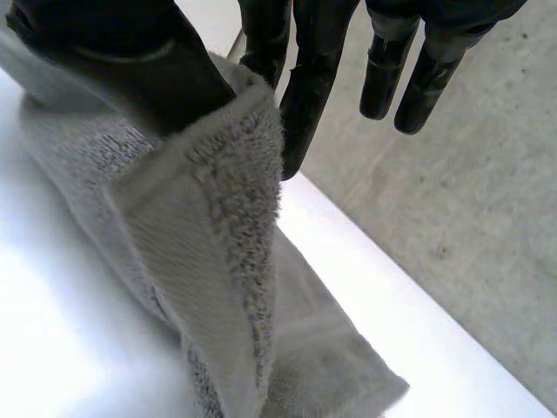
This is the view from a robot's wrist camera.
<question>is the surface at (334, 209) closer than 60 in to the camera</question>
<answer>yes</answer>
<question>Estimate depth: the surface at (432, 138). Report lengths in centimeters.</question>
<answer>~63 cm</answer>
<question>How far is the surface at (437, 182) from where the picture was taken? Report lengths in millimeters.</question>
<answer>~623 mm</answer>
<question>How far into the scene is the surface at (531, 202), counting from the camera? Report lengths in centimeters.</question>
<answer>~53 cm</answer>
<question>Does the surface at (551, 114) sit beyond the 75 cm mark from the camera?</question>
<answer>no</answer>
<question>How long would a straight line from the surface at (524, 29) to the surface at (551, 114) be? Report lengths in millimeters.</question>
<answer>~150 mm</answer>
